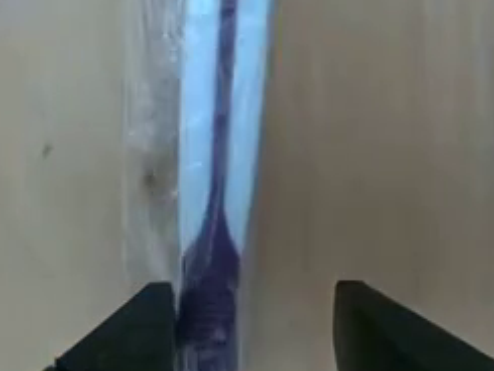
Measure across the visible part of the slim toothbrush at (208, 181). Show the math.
Real size ≈ 1.3 cm
Opposite edges: (180, 179), (252, 184)
Size in pixels = √((252 - 180)² + (184 - 179)²) = 72 px
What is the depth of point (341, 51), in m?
0.107
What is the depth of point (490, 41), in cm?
10.2
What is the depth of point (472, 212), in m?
0.108
